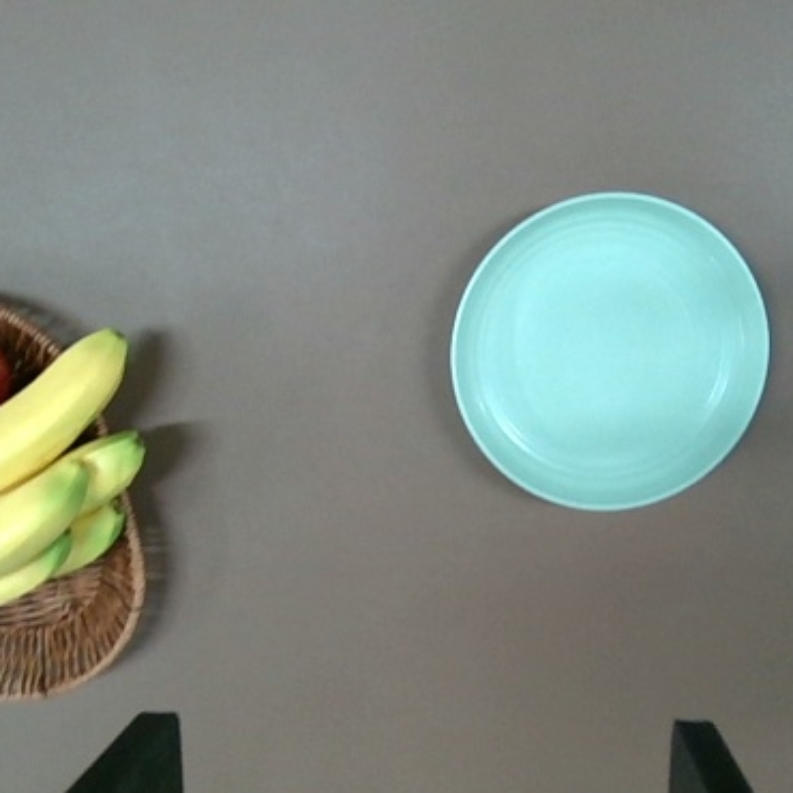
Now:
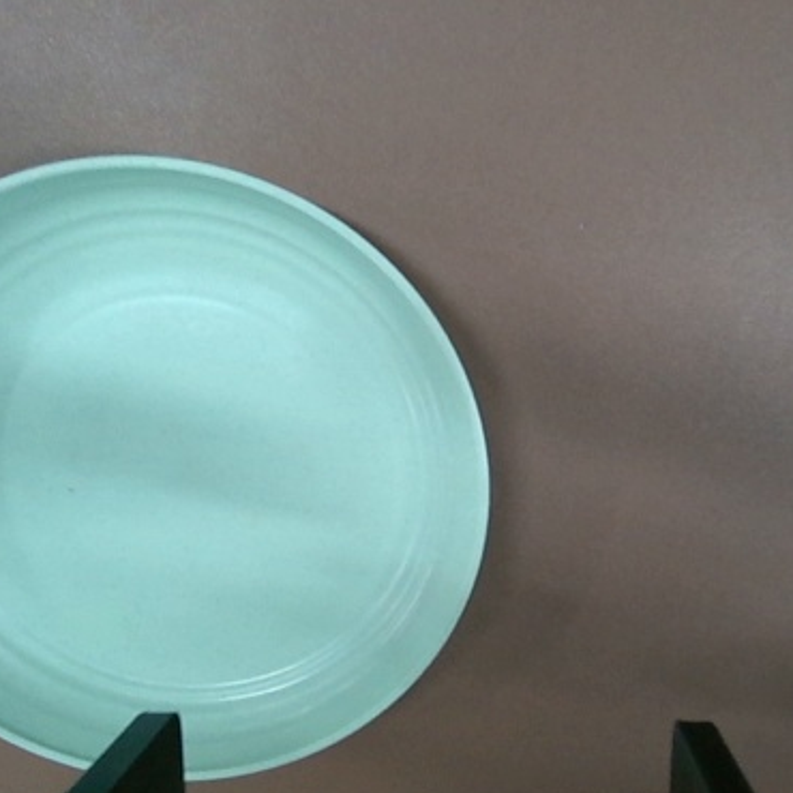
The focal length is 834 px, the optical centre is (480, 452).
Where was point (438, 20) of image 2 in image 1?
[646, 88]
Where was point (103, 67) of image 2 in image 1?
[507, 179]
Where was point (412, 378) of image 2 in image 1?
[698, 258]
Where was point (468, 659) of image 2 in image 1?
[775, 396]
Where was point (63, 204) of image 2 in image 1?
[518, 245]
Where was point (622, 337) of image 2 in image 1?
[791, 195]
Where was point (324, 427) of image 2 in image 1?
[662, 302]
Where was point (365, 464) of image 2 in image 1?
[688, 311]
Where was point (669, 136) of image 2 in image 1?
[776, 88]
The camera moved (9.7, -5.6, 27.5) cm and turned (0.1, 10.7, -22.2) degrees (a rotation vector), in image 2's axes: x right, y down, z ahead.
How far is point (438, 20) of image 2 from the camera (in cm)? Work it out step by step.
Same point in image 1: (646, 88)
Lens distortion: small
Without the rotation = (646, 88) rotated by (-0.1, -10.7, 22.2) degrees = (612, 159)
Disparity in x = 612 - 438 = 174 px
Pixels from centre = 612 - 480 = 132 px
Depth = (focal length * move right - pixels from centre * move ahead) / disparity = (834 * 9.7 - 132 * 27.5) / 174 = (8089.8 - 3630) / 174 = 4459.8 / 174 = 25.6 cm
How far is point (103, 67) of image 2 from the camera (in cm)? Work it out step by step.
Same point in image 1: (507, 179)
Lens distortion: small
Without the rotation = (507, 179) rotated by (-0.1, -10.7, 22.2) degrees = (456, 181)
Disparity in x = 456 - 103 = 353 px
Pixels from centre = 456 - 480 = -24 px
Depth = (focal length * move right - pixels from centre * move ahead) / disparity = (834 * 9.7 - (-24) * 27.5) / 353 = (8089.8 - (-660)) / 353 = 8749.8 / 353 = 24.8 cm
